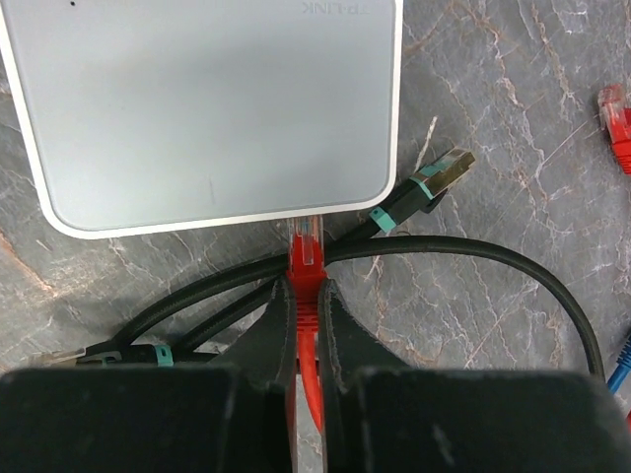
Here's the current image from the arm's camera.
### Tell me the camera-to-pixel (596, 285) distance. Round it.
22 centimeters.

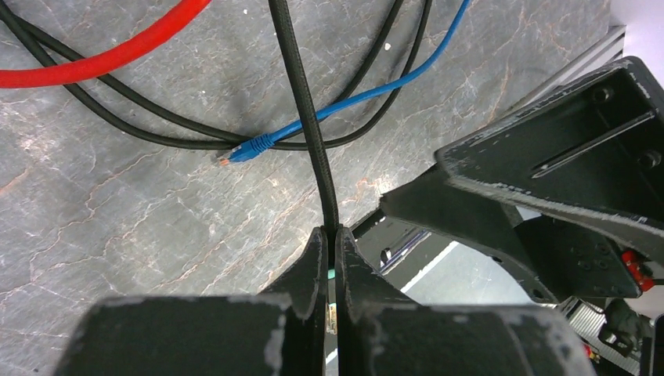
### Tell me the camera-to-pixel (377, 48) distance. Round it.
30 centimeters.

